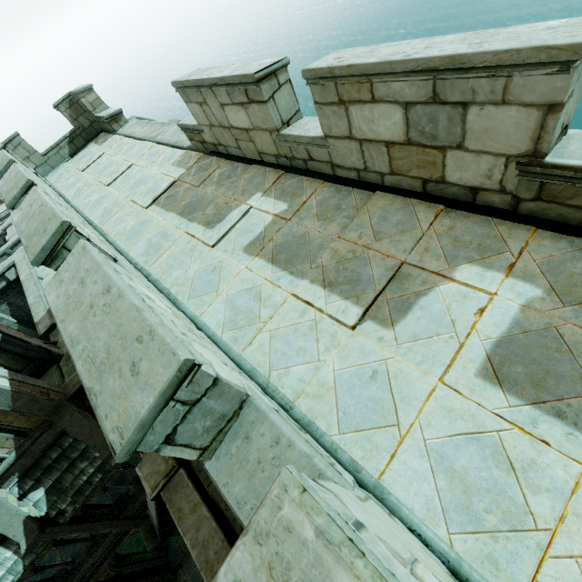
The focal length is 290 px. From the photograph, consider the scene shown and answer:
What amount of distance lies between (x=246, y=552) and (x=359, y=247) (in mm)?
2847

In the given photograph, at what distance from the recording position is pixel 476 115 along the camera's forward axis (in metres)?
2.38

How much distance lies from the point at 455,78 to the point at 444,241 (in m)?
1.38

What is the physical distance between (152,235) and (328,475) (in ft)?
16.2

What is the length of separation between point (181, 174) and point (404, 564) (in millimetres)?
6801

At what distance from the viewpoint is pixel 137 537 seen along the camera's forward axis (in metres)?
17.0

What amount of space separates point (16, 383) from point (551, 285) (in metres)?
12.5

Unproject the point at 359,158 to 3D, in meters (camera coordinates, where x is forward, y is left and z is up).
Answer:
(3.61, -0.85, 1.64)

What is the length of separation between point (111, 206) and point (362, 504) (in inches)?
295

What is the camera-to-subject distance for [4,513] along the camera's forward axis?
897 cm

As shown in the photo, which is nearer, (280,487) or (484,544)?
(280,487)

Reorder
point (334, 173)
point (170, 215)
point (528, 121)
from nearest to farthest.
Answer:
1. point (528, 121)
2. point (334, 173)
3. point (170, 215)

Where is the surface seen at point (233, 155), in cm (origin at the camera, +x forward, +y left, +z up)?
(568, 113, 264)

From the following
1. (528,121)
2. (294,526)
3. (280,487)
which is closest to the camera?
(294,526)

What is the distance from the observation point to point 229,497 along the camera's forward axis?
1.96m

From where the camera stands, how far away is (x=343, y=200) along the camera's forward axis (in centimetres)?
391

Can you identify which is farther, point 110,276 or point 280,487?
point 110,276

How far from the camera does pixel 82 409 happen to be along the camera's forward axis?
10.1m

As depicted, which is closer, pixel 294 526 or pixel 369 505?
pixel 294 526

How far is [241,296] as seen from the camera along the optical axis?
359cm

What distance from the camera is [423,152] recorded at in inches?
117

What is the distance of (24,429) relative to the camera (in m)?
9.23

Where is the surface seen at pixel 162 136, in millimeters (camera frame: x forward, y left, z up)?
(7898, 3493, 4184)
